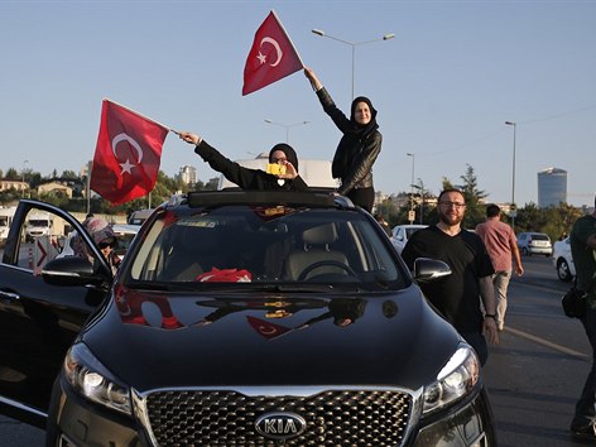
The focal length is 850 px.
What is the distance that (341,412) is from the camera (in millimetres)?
3149

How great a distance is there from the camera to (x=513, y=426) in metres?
6.47

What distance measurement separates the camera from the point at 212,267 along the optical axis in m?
4.72

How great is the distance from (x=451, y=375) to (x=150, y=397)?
3.94 ft

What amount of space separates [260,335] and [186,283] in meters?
0.92

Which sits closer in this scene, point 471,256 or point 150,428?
point 150,428

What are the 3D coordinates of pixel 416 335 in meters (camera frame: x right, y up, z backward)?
(0.50, -0.48, -3.63)

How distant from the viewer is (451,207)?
5929mm

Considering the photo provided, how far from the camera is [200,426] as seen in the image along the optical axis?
122 inches

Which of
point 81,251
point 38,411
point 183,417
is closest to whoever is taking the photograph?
point 183,417

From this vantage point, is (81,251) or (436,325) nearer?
(436,325)

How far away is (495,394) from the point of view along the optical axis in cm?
773

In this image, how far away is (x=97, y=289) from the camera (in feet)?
16.3

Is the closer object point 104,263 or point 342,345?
point 342,345

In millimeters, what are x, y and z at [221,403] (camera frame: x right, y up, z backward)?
(-280, -660, -3118)

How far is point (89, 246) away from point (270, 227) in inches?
43.8

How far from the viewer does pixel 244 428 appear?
3.10 meters

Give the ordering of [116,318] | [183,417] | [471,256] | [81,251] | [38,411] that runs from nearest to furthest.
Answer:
1. [183,417]
2. [116,318]
3. [38,411]
4. [471,256]
5. [81,251]

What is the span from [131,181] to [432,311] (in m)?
4.85

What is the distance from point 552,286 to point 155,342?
21.5 metres

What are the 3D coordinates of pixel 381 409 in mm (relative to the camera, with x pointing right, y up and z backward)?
(313, -695, -3182)

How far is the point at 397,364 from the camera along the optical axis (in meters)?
3.34

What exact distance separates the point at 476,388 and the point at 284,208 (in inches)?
76.9
